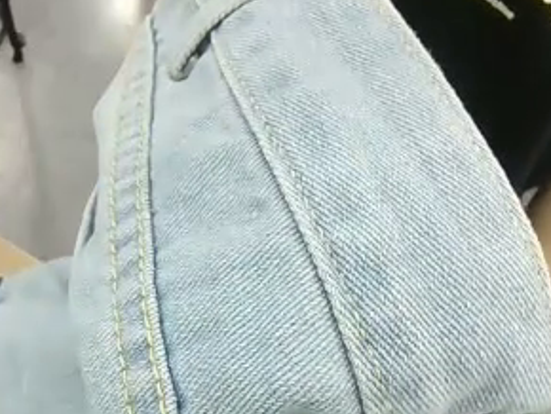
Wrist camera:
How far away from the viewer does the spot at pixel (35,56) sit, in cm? 183.2 cm
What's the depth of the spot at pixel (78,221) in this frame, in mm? 1610 mm
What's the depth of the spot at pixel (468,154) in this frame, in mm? 115 mm
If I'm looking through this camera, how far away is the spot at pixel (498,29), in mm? 398 mm
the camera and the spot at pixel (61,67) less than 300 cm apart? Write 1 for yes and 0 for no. 1
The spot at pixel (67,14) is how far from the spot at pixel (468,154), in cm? 201.2 cm
